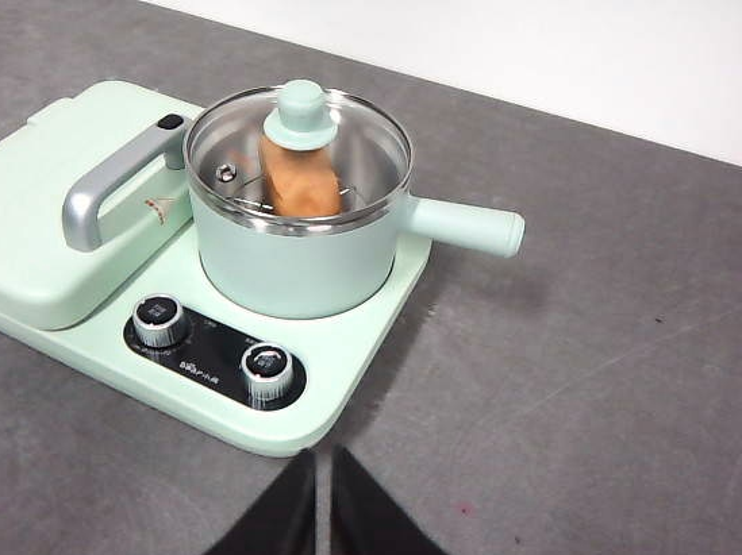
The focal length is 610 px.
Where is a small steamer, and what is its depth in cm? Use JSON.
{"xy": [298, 258], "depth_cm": 38.8}
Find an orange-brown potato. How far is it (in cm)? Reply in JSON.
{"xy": [299, 189], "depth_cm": 41.5}
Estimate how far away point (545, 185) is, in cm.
63.8
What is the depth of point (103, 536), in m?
0.384
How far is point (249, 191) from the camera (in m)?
0.459
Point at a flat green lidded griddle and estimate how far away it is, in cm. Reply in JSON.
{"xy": [0, 218], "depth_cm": 43.8}
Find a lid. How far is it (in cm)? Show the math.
Pixel: (299, 135)
Opposite edges: (185, 157), (411, 157)
Size in pixels = 411 - 185 = 226 px
True size: about 15.3 cm
Distance from the camera = focal length * true size / size in pixels = 610 * 15.3 / 226 = 41.3 cm
